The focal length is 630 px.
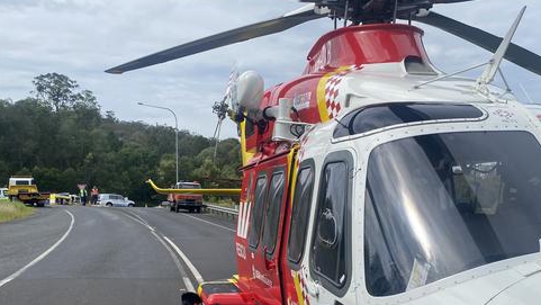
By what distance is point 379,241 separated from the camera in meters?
3.39

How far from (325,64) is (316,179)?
7.67ft

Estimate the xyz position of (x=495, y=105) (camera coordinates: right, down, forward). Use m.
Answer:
(1.40, -0.29, 3.94)

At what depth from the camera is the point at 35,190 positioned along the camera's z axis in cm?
5363

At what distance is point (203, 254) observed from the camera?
15.8 m

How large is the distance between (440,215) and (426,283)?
14.5 inches

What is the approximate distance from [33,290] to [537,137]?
8926 mm

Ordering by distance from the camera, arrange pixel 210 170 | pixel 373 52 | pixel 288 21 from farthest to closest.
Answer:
pixel 210 170 → pixel 288 21 → pixel 373 52

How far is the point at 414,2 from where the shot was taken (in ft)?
20.4

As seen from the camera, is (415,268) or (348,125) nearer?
(415,268)

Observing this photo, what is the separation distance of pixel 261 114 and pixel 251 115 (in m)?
0.16

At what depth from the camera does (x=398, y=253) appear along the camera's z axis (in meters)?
3.24

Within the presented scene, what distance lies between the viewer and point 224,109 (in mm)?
7698

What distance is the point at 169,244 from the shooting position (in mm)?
18373

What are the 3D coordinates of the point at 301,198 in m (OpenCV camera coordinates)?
(0.24, 0.35, 4.76)

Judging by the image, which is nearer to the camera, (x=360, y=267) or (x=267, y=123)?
(x=360, y=267)

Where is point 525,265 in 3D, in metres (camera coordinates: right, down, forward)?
(1.16, 0.51, 2.88)

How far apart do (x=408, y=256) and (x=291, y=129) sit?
98.9 inches

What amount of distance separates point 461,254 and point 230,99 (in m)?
4.31

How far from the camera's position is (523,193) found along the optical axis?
3.28 meters

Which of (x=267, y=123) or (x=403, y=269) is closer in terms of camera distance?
(x=403, y=269)

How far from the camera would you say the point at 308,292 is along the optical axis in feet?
14.0

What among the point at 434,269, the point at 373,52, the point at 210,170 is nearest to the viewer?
the point at 434,269
